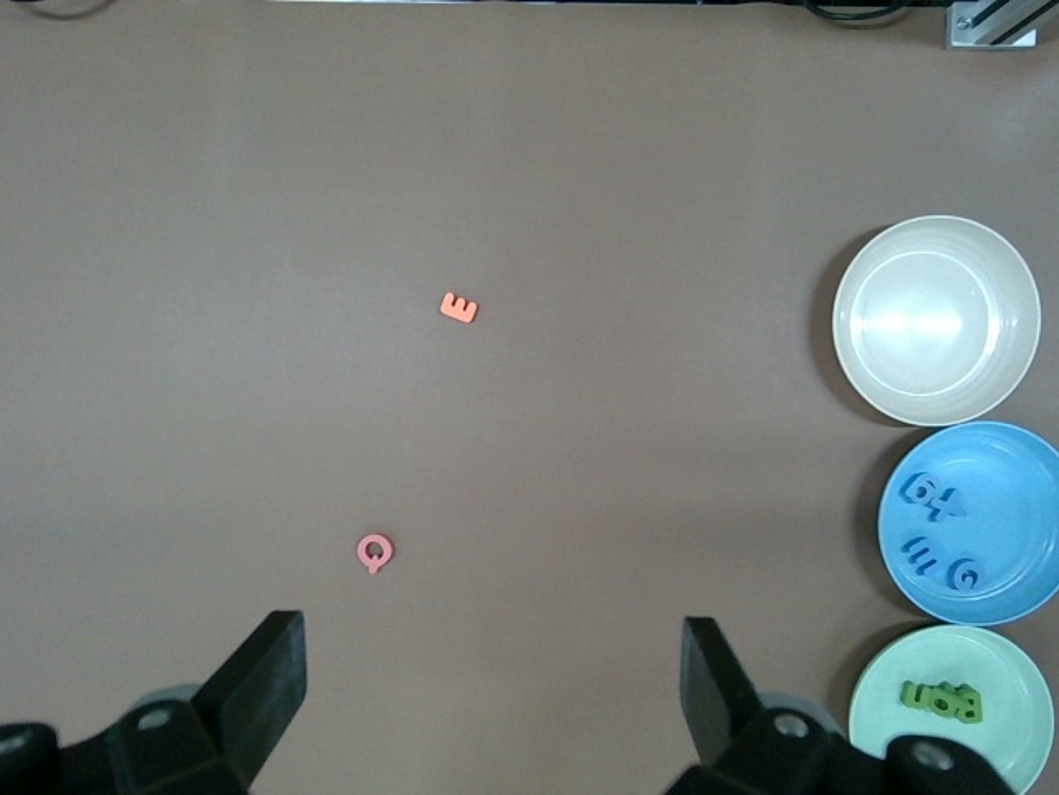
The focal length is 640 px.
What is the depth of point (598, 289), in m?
0.62
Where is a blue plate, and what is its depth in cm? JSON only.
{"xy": [968, 512], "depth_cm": 62.7}
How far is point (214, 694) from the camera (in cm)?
11.5
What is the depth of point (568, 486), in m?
0.63
